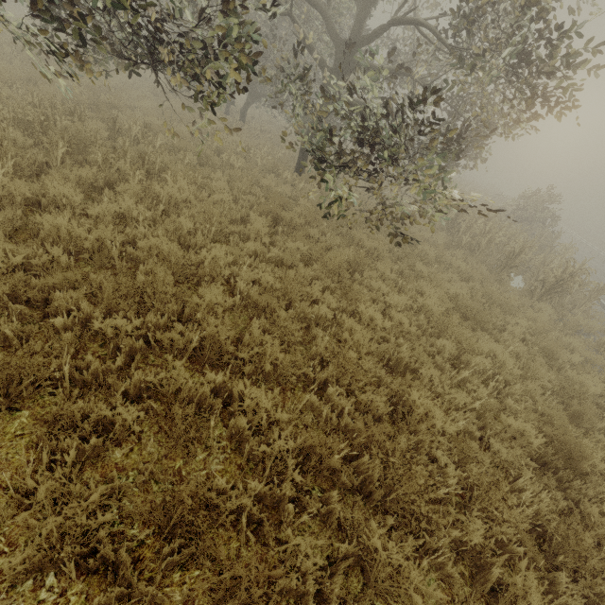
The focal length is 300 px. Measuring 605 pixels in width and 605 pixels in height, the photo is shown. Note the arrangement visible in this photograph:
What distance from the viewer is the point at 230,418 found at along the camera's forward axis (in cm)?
346

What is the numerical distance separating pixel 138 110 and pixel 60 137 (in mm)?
6081

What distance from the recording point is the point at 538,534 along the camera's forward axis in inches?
144

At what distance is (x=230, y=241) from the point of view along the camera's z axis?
21.6 ft

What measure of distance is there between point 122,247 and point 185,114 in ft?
32.7

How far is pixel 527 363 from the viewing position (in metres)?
6.75

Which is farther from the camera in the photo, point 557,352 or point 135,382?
point 557,352

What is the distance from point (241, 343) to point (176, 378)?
51.8 inches

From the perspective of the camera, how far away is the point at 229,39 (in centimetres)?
446

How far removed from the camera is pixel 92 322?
143 inches

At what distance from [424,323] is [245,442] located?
4464 mm

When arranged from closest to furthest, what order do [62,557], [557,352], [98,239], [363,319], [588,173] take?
[62,557]
[98,239]
[363,319]
[557,352]
[588,173]

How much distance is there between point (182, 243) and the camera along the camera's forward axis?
19.0 feet

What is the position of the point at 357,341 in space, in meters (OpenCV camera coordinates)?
(0.89, 0.63, 4.85)

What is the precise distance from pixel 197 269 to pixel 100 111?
823 cm

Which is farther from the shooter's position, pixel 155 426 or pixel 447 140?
pixel 447 140

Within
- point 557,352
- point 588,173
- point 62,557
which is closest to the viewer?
point 62,557

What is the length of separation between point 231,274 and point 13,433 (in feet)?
11.5

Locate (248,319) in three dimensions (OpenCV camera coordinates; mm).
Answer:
(-882, 284, 4906)

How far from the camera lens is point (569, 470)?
4418mm

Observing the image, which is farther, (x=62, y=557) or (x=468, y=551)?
(x=468, y=551)

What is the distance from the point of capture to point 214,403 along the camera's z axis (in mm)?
3215
